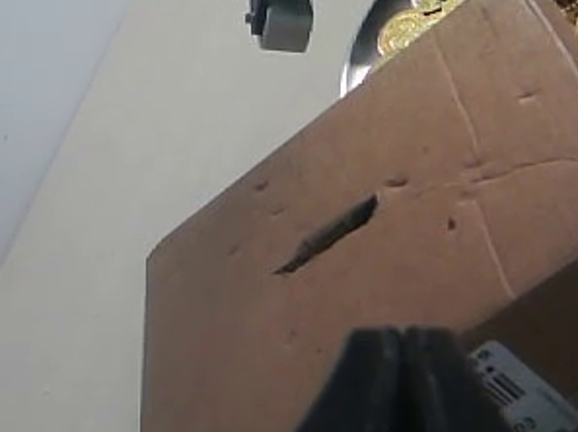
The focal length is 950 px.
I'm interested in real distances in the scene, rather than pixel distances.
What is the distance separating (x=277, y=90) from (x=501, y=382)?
14.95 inches

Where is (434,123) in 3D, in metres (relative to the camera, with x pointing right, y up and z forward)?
(0.047, 0.030, 0.306)

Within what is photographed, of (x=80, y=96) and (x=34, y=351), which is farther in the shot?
(x=80, y=96)

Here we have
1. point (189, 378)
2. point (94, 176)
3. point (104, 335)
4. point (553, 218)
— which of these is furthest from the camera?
point (94, 176)

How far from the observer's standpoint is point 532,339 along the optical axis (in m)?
0.250

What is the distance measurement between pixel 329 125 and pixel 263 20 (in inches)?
4.19

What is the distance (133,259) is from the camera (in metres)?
0.627

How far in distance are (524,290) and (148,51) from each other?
59.6 centimetres

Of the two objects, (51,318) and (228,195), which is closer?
(228,195)

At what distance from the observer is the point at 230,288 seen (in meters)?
0.338

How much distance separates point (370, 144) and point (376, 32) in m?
0.234

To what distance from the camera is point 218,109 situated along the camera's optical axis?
65.5 centimetres

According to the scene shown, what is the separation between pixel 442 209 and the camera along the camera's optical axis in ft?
0.925

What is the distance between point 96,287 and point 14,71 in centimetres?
24.2

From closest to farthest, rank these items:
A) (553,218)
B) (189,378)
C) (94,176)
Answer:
(553,218) → (189,378) → (94,176)

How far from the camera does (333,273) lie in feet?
0.995

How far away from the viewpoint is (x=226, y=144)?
621 mm

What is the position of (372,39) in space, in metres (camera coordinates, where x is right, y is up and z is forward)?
(0.048, 0.101, 0.543)

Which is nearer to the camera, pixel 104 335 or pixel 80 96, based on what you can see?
pixel 104 335

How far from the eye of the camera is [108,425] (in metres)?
0.549

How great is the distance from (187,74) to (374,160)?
42.3cm

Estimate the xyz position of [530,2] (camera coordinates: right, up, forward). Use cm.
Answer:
(7.9, 7.0, 30.3)

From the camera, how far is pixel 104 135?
2.507ft
